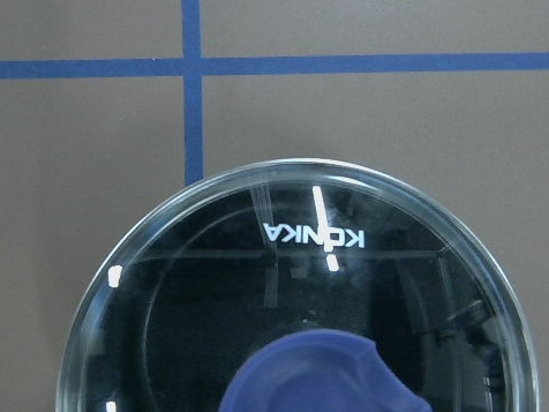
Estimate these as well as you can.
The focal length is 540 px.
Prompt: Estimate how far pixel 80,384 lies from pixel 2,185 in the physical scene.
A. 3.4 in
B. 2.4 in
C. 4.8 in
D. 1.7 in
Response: C

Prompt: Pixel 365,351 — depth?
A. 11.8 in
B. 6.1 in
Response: B

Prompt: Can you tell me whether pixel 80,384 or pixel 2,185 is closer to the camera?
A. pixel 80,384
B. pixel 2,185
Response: A

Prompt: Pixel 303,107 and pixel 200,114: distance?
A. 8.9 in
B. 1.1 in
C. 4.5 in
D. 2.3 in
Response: D

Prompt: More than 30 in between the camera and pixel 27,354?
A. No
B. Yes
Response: A

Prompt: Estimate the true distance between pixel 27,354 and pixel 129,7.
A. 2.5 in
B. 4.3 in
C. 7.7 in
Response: C

